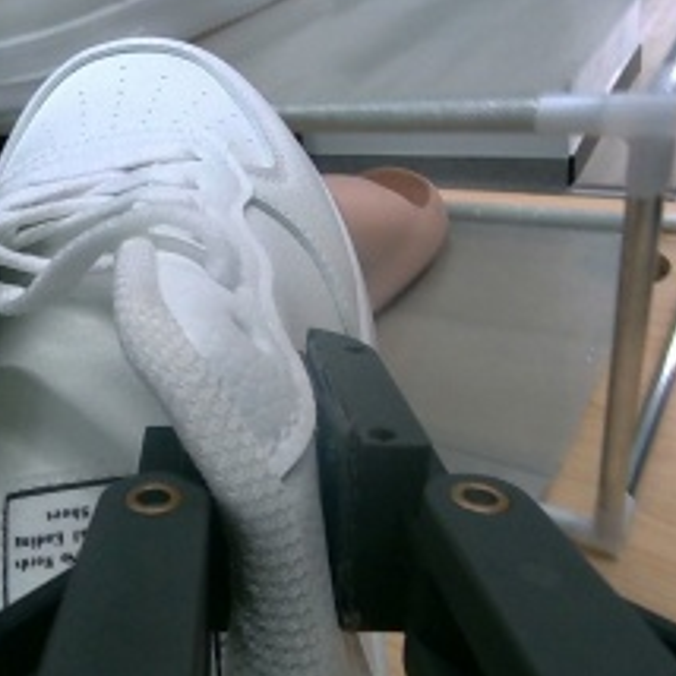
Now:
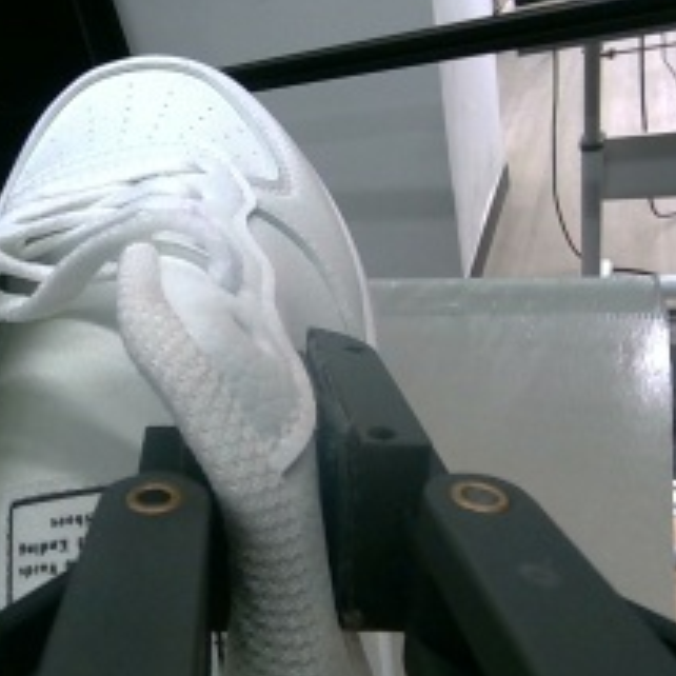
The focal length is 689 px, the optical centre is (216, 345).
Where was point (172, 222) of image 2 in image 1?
moved
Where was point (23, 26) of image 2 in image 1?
out of view
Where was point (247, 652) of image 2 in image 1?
on the gripper
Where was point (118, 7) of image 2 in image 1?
out of view
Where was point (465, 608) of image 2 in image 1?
on the gripper
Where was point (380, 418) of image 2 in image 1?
on the gripper
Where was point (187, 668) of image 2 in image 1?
on the gripper
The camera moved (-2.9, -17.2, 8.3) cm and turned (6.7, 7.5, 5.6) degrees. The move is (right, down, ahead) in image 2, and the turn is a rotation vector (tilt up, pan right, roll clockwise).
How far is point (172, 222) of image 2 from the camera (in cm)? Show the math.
Match in image 1: it moved, so can't triangulate
Depth by eye ≈ 12.0 cm
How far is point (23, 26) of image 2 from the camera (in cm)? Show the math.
Match in image 1: out of view, so can't triangulate
Depth by eye ≈ 138.0 cm
